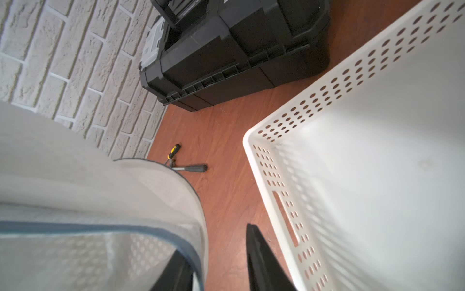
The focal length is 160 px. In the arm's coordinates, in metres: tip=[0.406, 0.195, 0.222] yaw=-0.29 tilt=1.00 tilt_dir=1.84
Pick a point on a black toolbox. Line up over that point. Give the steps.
Black toolbox: at (243, 46)
Spot straight below the gripper: (312, 216)
Offset right in the image ≈ -0.035 m
Offset up in the image ≈ 0.230 m
Image right, in the arm's axes = (cos(yaw), sin(yaw)) = (cos(-0.29), sin(-0.29)) = (0.958, -0.286)
Image up, in the arm's axes = (-sin(yaw), cos(yaw)) = (0.286, 0.958)
Move = offset right × image right + offset up × image up = -0.035 × (0.958, -0.286) + 0.230 × (0.286, 0.958) = (0.032, 0.230) m
Goal = tip + move = (0.406, 0.195) + (0.032, 0.230) = (0.438, 0.425) m
Distance to move = √(0.032² + 0.230²) = 0.232 m
Lined up already (within 0.02 m)? 0.232 ≥ 0.02, so no
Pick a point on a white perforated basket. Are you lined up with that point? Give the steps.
White perforated basket: at (356, 155)
Spot straight below the gripper: (312, 216)
Offset right in the image ≈ 0.069 m
Offset up in the image ≈ 0.077 m
Image right, in the arm's axes = (cos(yaw), sin(yaw)) = (cos(-0.29), sin(-0.29)) = (0.958, -0.286)
Image up, in the arm's axes = (-sin(yaw), cos(yaw)) = (0.286, 0.958)
Move = offset right × image right + offset up × image up = 0.069 × (0.958, -0.286) + 0.077 × (0.286, 0.958) = (0.088, 0.054) m
Goal = tip + move = (0.406, 0.195) + (0.088, 0.054) = (0.494, 0.249) m
Distance to move = √(0.088² + 0.054²) = 0.103 m
Lined up (within 0.02 m)? 0.103 ≥ 0.02, so no
